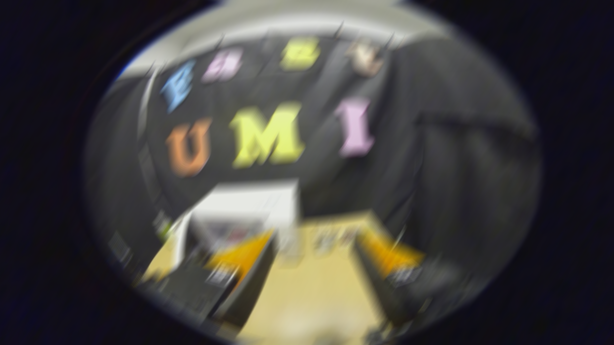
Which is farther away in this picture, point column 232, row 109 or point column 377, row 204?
Point column 377, row 204.

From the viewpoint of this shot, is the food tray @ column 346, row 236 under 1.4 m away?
Yep.

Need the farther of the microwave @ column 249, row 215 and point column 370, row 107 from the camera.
Point column 370, row 107.

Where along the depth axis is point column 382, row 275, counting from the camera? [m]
About 0.067 m.

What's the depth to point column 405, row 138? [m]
About 0.767 m.

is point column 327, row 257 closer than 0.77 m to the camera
Yep.

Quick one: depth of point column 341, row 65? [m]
About 0.637 m.

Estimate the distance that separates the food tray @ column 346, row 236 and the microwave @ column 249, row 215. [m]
About 0.416 m.

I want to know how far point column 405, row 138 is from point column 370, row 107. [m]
About 0.309 m.

